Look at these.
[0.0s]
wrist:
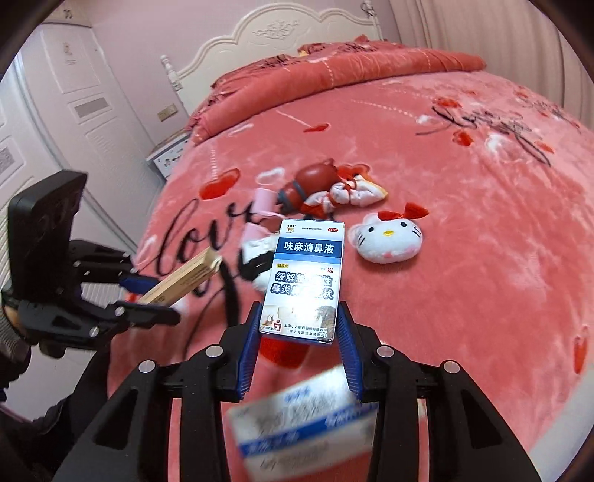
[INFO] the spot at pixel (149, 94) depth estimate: 49.3 inches.
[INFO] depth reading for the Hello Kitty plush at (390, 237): 6.5 inches.
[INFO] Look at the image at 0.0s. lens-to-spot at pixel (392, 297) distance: 6.4 inches.
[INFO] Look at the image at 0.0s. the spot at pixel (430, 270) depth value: 6.4 inches.
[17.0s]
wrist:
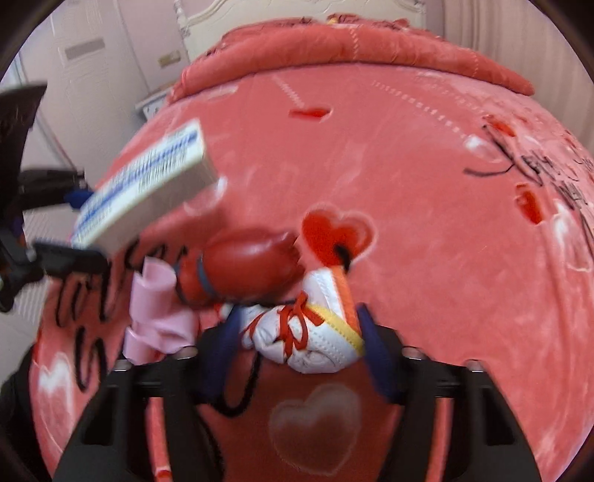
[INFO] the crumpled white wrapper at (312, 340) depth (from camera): 3.4 inches.
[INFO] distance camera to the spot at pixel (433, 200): 6.1 inches.
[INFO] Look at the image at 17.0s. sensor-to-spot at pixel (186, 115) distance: 14.1 inches.
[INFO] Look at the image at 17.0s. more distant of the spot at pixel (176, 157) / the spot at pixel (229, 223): The spot at pixel (229, 223).
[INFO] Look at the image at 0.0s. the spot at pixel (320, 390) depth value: 4.6 inches.
